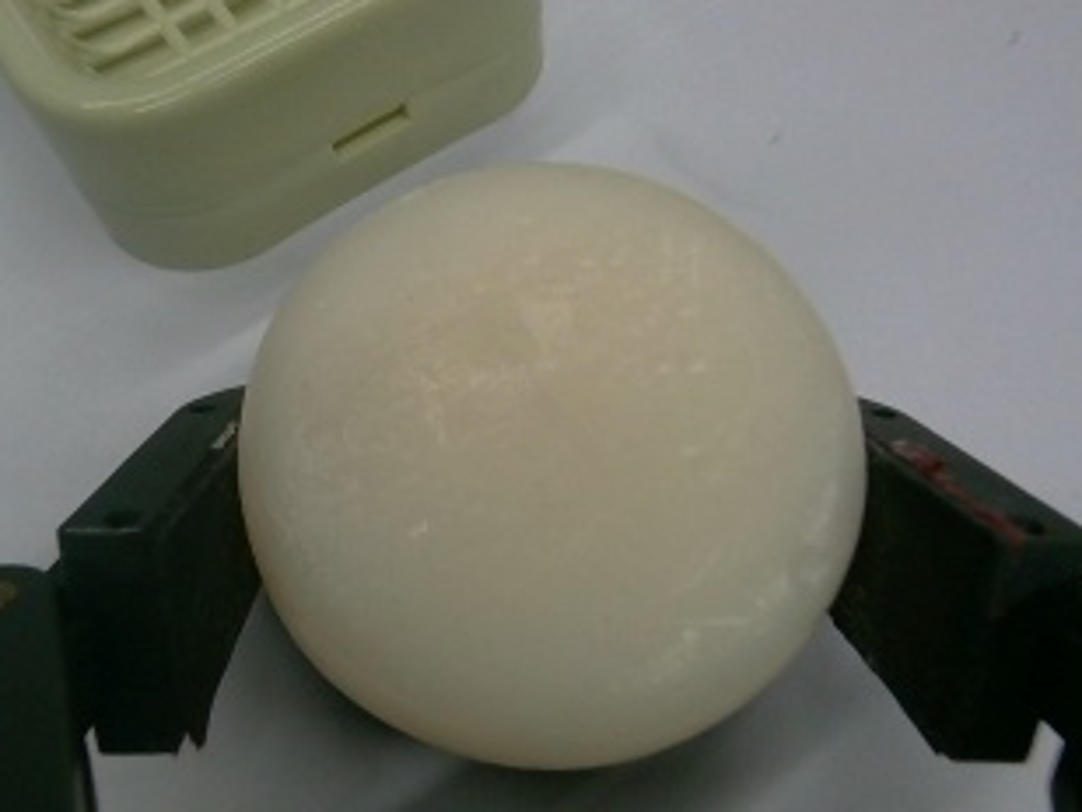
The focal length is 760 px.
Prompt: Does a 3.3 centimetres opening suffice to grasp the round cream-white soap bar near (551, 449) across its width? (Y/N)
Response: N.

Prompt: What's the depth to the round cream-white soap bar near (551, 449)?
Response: 0.069 metres.

